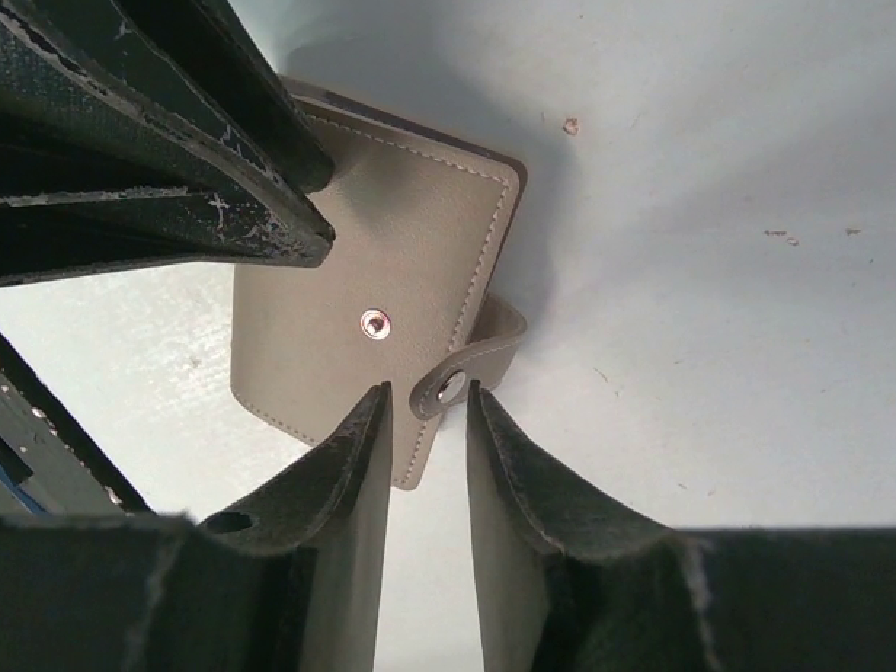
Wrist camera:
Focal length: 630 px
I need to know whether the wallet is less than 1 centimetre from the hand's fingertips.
nope
